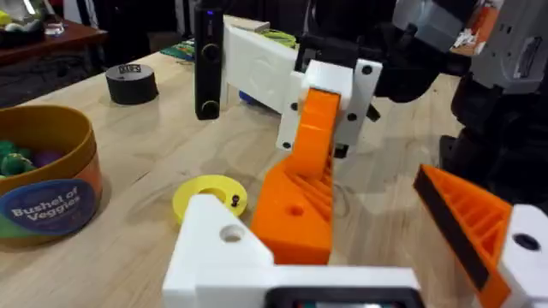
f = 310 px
(1) I'd like to know the width of the black tape roll. I need it in inches. Return JSON.
Solution: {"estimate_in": 3.2}
(2) Estimate the distance from the camera to the black tape roll. I need it in inches. Return JSON.
Solution: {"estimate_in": 22.4}
